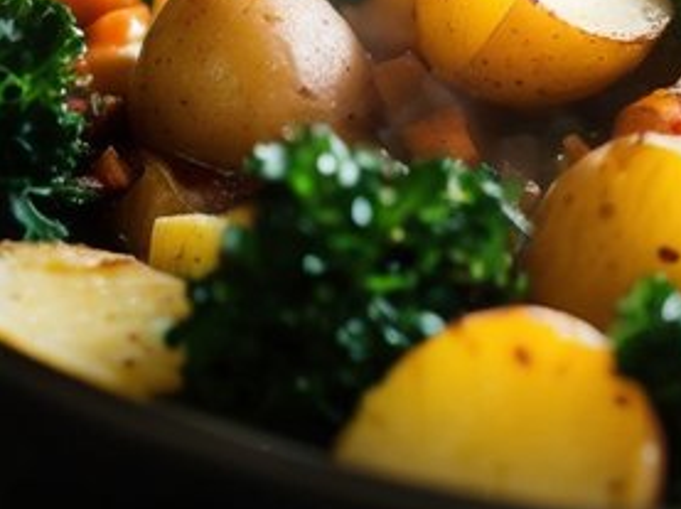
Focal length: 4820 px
Query: What's the camera depth reading for the golden potato wedge at pixel (512, 416)? Reply in plain English.
Result: 60.8 centimetres from the camera.
